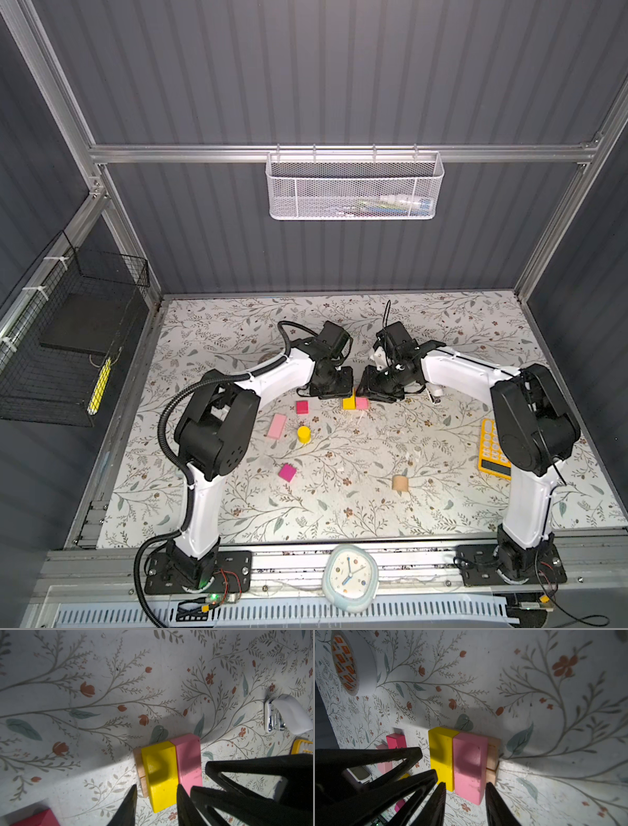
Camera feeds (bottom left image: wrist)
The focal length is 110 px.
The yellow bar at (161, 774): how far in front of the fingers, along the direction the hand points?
13 mm.
